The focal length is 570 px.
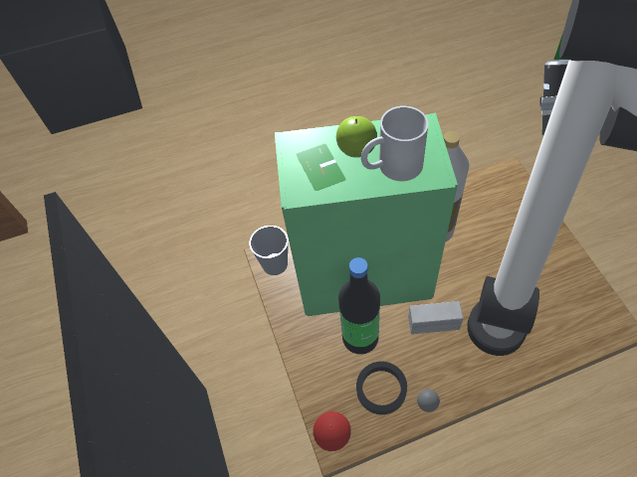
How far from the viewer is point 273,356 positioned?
1.962 metres

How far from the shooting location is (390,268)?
1086 mm

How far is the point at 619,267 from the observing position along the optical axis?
2.040m

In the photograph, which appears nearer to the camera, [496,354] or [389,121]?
[389,121]

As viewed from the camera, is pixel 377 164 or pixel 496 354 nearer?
pixel 377 164

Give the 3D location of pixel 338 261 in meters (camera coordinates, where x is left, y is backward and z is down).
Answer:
(-0.037, -1.042, 0.043)

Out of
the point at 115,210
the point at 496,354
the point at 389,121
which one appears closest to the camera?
the point at 389,121

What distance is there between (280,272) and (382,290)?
24.7cm

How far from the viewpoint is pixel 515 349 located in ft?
3.682

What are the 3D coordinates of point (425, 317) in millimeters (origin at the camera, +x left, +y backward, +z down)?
(-215, -1136, 159)

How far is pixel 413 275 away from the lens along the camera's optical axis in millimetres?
1120

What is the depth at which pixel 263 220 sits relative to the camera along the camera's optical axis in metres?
2.273

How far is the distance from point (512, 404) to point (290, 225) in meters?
1.241

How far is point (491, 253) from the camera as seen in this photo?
4.160ft

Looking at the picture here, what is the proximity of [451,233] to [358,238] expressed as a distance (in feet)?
1.219

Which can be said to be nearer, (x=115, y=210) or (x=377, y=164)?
(x=377, y=164)

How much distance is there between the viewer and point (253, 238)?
122.8cm

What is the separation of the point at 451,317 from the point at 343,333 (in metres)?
0.219

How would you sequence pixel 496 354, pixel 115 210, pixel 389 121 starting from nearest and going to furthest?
pixel 389 121, pixel 496 354, pixel 115 210

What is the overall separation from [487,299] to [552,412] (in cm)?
97.3

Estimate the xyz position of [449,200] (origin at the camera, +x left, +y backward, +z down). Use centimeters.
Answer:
(-21.3, -91.5, -6.2)

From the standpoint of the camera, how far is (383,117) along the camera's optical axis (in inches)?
33.49

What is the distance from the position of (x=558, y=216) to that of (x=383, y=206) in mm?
271
